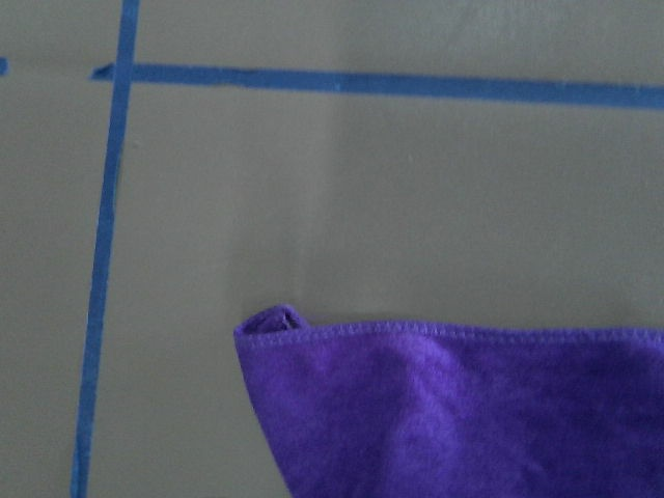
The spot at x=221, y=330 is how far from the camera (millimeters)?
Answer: 237 millimeters.
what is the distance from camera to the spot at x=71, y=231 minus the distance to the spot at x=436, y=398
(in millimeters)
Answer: 44 millimeters.
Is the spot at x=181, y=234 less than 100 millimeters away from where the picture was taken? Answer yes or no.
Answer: No.
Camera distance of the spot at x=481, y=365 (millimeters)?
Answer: 210 millimeters.
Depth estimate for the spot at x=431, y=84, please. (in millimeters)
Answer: 216 millimeters.
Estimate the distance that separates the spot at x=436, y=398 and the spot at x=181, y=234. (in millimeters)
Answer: 145 millimeters.
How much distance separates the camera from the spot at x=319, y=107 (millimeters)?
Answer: 226 millimeters.
